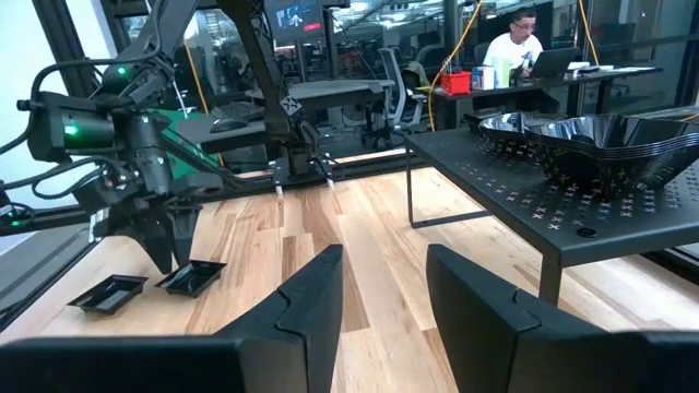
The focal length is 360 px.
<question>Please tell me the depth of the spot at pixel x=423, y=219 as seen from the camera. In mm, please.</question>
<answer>549 mm</answer>
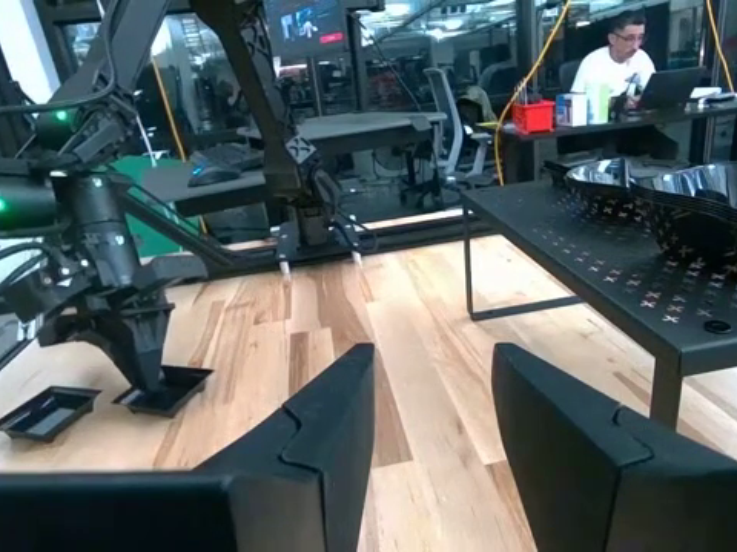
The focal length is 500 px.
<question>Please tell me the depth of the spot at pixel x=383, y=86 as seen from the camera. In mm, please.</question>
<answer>3113 mm</answer>
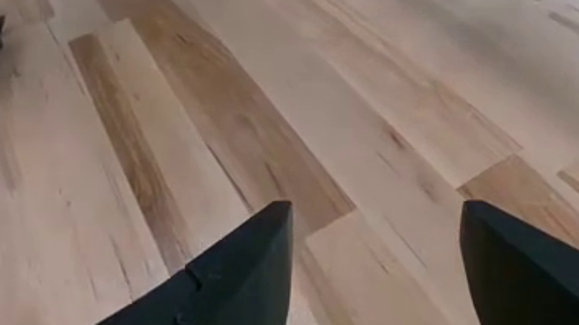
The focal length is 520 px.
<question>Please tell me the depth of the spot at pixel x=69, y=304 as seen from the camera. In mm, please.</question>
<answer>240 mm</answer>
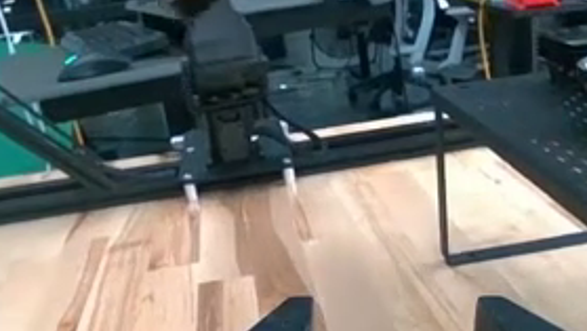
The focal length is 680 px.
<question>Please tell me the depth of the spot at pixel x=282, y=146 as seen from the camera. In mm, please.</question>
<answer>771 mm</answer>
